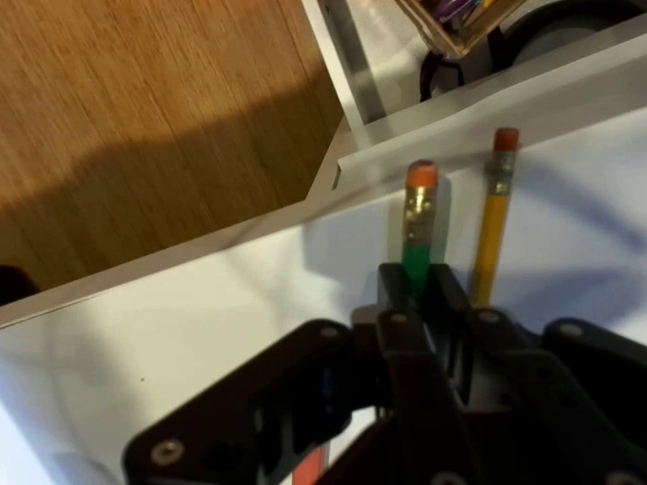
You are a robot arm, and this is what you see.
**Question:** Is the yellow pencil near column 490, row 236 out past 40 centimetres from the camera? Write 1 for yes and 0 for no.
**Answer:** 0

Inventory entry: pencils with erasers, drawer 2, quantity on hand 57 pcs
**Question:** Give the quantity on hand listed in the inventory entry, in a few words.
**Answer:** 57 pcs

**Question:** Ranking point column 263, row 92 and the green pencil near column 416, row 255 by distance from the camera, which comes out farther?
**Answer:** point column 263, row 92

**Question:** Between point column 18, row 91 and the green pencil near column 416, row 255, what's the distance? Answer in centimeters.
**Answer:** 101.5 centimetres

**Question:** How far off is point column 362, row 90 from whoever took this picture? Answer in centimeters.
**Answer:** 51.6 centimetres

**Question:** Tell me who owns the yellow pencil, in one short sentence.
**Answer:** The photo can't show who owns the yellow pencil.

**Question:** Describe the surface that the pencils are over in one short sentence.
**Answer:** The pencils are over a smooth white surface.

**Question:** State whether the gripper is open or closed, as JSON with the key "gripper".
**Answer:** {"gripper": "closed"}

